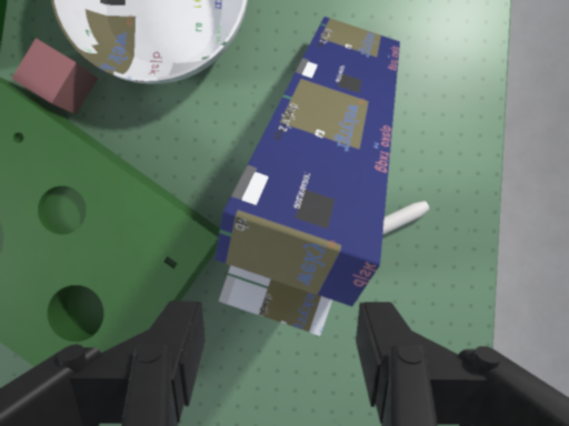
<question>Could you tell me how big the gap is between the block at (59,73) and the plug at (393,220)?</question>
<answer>~8 in</answer>
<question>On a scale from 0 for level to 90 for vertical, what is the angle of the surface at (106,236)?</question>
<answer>~0 deg</answer>
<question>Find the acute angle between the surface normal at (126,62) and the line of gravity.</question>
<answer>~42 deg</answer>
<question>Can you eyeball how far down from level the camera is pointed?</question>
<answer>~89 deg</answer>
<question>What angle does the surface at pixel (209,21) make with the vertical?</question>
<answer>~90 deg</answer>
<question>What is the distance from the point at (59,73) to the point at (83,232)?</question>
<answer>~4 in</answer>
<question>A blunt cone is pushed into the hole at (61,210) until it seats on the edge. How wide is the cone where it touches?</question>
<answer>~1 in</answer>
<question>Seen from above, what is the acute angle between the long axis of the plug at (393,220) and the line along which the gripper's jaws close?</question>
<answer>~26 deg</answer>
